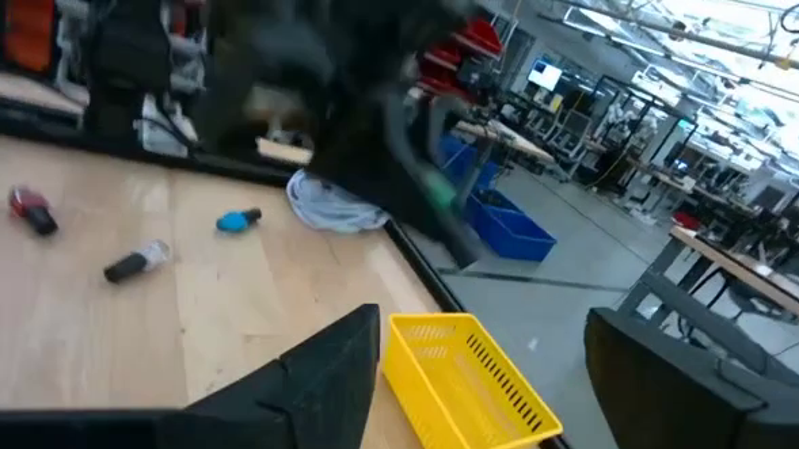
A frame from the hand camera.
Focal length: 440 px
Query: How far does the arm still need to advance before the fingertips are even with the basket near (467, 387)? In meters, please.
Result: 0.275
Query: Tell me the up/down offset of the basket relative to the end effector's line of sight in the wrist image. In meters, please.
Result: 0.237 down
